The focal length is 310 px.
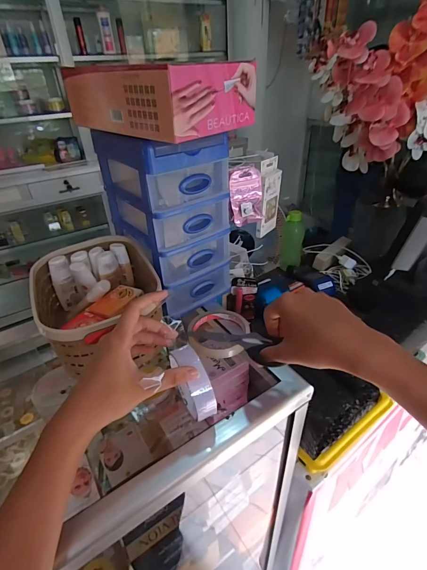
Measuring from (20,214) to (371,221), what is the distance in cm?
152.4

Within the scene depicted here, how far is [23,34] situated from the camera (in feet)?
4.34

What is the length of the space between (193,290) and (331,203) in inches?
87.25

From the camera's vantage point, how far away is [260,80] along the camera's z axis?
203.1cm

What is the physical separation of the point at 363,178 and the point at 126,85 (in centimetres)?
87.1

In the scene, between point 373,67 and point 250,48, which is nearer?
point 373,67

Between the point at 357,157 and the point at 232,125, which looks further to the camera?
the point at 357,157

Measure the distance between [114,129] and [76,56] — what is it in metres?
1.51

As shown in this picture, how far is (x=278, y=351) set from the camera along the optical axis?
313 millimetres

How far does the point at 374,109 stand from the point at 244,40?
149.7 centimetres

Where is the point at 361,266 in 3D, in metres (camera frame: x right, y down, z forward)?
(0.489, -0.060, 1.034)

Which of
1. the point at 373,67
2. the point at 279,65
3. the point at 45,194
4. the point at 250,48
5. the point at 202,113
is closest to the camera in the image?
the point at 202,113

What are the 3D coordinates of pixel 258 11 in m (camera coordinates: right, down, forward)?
(0.254, -1.559, 1.779)

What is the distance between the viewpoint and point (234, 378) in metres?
0.50

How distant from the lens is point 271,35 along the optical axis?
1893 millimetres

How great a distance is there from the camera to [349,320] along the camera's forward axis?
0.899 feet

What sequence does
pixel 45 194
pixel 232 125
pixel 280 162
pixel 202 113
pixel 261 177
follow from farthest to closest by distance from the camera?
pixel 280 162
pixel 45 194
pixel 261 177
pixel 232 125
pixel 202 113

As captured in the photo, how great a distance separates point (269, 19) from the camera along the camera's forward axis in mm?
1831

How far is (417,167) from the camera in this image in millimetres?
870

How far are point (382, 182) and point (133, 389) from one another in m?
0.93

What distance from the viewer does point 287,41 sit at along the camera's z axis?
2.17 metres

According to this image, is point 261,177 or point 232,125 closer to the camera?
point 232,125

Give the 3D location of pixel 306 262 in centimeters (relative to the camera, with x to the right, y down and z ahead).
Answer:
(30.8, -7.4, 103.7)
